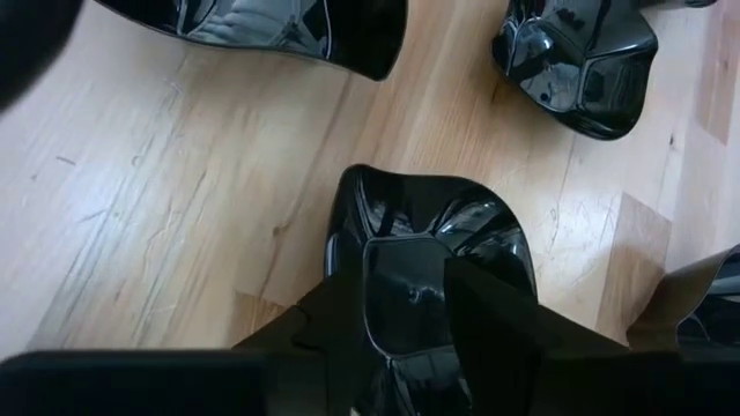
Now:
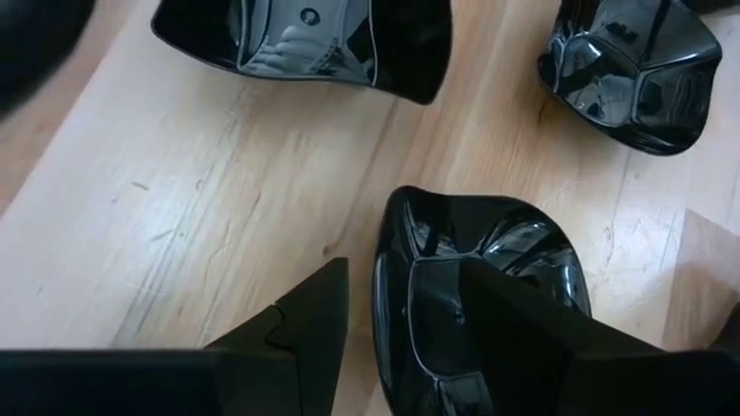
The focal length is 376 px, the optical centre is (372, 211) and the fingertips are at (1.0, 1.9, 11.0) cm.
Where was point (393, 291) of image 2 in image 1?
[345, 271]
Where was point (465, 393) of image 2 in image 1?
[417, 370]
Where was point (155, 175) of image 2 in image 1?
[84, 149]
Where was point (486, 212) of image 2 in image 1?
[439, 191]
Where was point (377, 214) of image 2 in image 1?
[329, 193]
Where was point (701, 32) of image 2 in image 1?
[640, 24]
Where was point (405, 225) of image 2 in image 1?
[358, 205]
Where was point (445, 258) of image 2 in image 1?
[400, 238]
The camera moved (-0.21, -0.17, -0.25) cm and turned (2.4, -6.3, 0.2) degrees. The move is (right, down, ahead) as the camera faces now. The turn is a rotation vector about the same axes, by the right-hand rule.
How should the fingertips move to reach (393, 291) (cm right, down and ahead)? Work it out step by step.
In image 1: (345, 271)
Lens distortion: small
Corrected for the turn = (345, 271) rotated by (-2.4, 6.3, -0.2) degrees = (387, 287)
Disparity in x = 387 - 393 = -6 px, too small to triangulate
Depth ≈ 12.0 cm
Right of the camera = (x - centre x) * depth / focal length = (393 - 372) * 12.0 / 376 = 0.7 cm
Down from the camera = (y - centre y) * depth / focal length = (291 - 211) * 12.0 / 376 = 2.6 cm
From the fingertips = (right, down, depth) - fingertips = (0.7, 2.6, 12.0) - (1.0, 1.9, 11.0) = (-0.3, 0.7, 1.0) cm
If I closed now, would that point be between the fingertips? maybe
